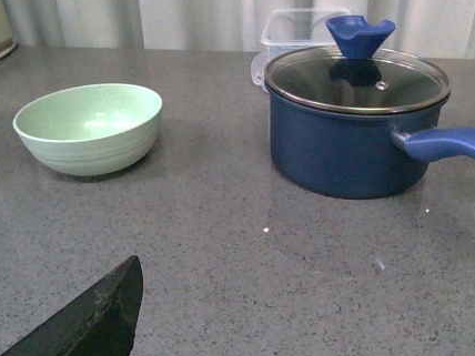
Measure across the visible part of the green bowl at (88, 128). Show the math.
Physical size ≈ 11.8 cm
Edges: (19, 137), (159, 124)
Size in the image = √((159 − 19)² + (137 − 124)²) = 141 px
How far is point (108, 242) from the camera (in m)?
0.34
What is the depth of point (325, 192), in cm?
39.3
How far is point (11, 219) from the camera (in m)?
0.36
